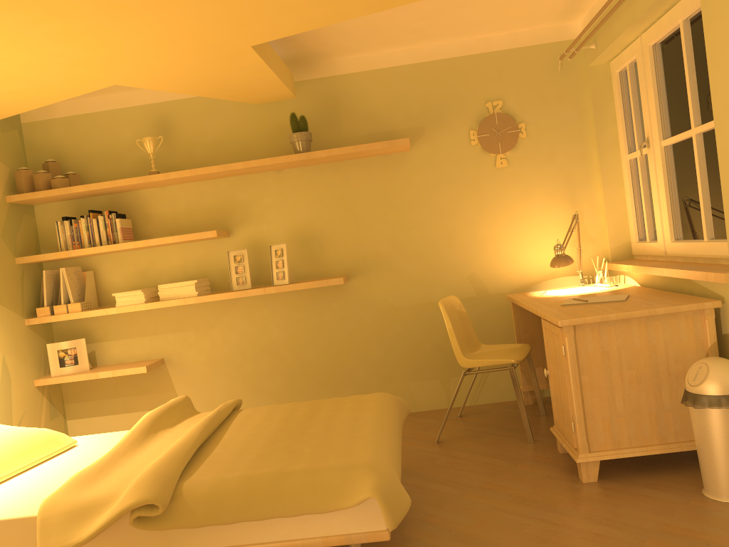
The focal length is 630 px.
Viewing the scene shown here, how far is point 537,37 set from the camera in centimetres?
410

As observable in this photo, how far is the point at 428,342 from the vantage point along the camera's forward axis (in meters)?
4.23

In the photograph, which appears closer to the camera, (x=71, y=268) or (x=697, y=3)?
(x=697, y=3)

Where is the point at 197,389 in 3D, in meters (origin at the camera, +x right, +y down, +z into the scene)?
(-1.15, 0.80, 4.34)

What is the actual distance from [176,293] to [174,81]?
1.35 metres

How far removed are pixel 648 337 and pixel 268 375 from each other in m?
2.50

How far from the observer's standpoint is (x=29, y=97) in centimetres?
331

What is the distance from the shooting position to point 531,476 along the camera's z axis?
2893mm

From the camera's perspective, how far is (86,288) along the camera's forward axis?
418 cm

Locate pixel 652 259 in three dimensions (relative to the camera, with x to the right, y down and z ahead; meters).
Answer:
(1.72, -0.08, 3.78)

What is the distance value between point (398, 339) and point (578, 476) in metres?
1.67

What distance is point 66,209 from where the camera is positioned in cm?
434

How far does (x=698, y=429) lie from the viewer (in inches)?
95.8

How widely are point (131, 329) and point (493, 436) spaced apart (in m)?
2.52

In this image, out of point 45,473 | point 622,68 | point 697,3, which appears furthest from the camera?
point 622,68

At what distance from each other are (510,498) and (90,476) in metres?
1.68

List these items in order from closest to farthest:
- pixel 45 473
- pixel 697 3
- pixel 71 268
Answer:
pixel 45 473
pixel 697 3
pixel 71 268

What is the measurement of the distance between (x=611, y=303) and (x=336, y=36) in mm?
2173

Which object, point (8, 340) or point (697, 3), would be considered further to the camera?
point (8, 340)

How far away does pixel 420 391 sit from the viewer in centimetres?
425

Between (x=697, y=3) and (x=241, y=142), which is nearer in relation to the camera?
(x=697, y=3)

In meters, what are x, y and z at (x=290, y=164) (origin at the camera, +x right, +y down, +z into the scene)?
(-0.47, -0.70, 4.05)

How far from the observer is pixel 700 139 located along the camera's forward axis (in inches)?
119
